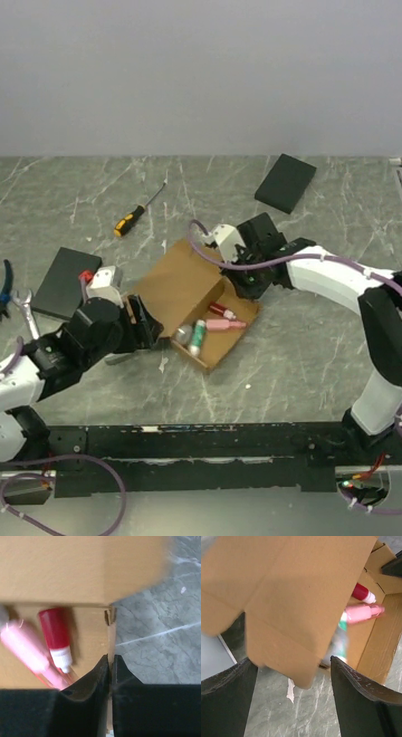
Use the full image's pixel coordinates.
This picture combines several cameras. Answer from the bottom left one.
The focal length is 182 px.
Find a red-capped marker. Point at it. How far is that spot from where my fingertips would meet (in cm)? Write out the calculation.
Where the fingertips would meet: pixel (112, 658), depth ≈ 14.9 cm
Red-capped marker: pixel (53, 634), depth ≈ 15.6 cm
Forward = object depth - fingertip depth = 15.6 - 14.9 = 0.7 cm
Right of the fingertips ≈ -5.1 cm
Down from the fingertips ≈ -2.0 cm
Total distance = √(forward² + right² + down²) = √(0.7² + (-5.1)² + (-2.0)²) = 5.5 cm
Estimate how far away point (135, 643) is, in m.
0.176
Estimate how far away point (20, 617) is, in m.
0.164
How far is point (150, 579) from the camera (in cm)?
15.5
